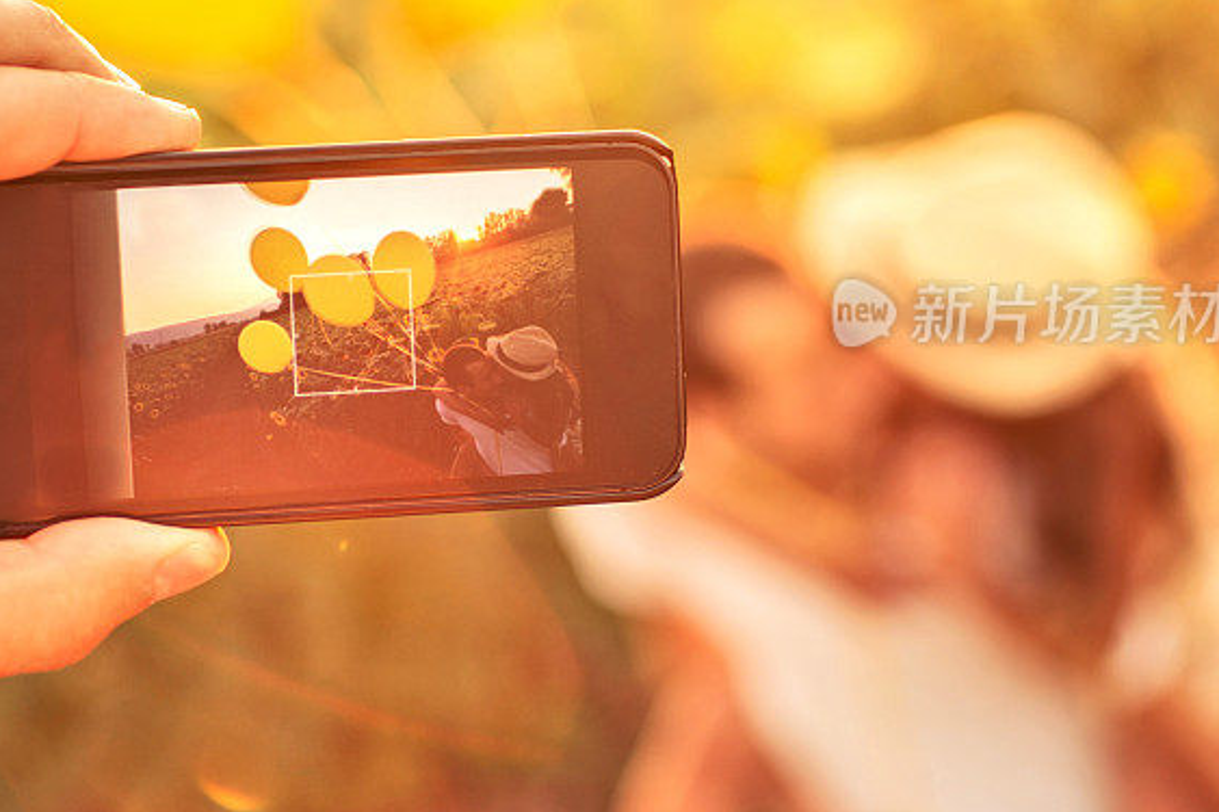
Prompt: How wide should I open the fingers to get around the wide-brimmed straw hat at pixel column 984, row 243?
1: 0.10 m
2: 0.18 m
3: 0.30 m
4: 0.06 m
Response: 3

Prompt: How far into the scene is the wide-brimmed straw hat at pixel column 984, row 243, counting from the camera?
1: 1.21 m
2: 2.23 m
Response: 1

